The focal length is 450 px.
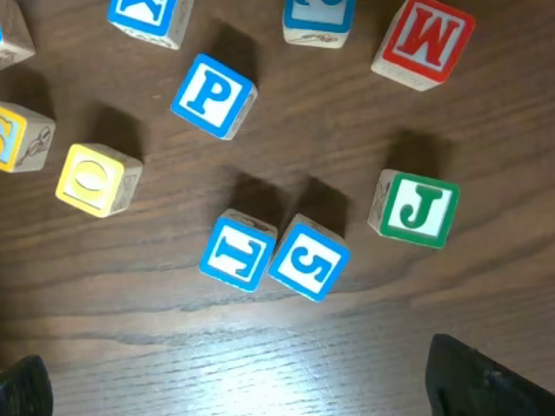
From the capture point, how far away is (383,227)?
0.695 ft

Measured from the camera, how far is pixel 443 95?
234mm

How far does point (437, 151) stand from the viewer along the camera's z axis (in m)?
0.237

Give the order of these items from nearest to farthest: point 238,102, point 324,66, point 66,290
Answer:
1. point 238,102
2. point 324,66
3. point 66,290

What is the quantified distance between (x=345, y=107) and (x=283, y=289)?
10.2 centimetres

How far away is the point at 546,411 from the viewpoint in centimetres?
6.7

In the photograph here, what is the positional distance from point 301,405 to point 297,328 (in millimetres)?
47

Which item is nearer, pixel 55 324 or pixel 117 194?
pixel 117 194

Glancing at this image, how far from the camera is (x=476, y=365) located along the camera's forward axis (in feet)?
0.267

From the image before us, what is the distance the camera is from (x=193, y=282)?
9.85 inches

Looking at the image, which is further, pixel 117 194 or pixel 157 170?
pixel 157 170

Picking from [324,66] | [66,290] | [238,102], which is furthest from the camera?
[66,290]

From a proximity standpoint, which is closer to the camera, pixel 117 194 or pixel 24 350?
pixel 117 194

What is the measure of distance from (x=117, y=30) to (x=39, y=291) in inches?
6.27

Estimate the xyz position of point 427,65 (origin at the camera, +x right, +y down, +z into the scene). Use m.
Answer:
(0.064, -0.062, 0.202)

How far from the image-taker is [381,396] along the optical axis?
0.255 m

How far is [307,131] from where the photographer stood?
0.238m

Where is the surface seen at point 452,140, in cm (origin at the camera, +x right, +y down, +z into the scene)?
(8.7, -3.4, 23.6)

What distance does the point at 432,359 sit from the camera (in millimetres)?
98

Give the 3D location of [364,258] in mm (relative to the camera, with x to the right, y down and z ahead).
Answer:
(46, 27, 245)

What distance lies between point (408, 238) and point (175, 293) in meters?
0.130

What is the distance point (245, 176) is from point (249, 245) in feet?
0.144

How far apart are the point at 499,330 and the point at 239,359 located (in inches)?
5.53
